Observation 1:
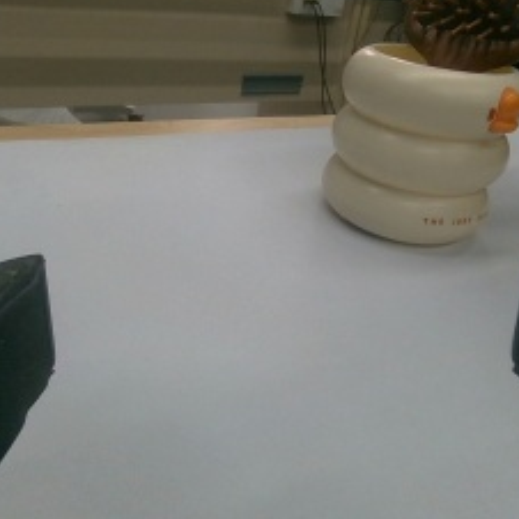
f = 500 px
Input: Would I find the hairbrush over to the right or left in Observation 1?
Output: Right.
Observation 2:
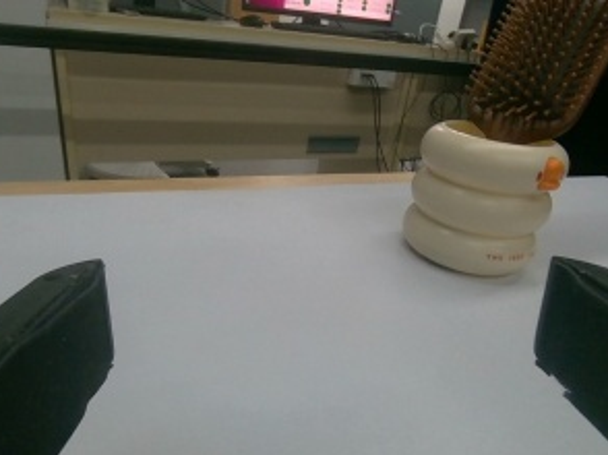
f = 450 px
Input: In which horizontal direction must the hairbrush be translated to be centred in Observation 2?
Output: Left.
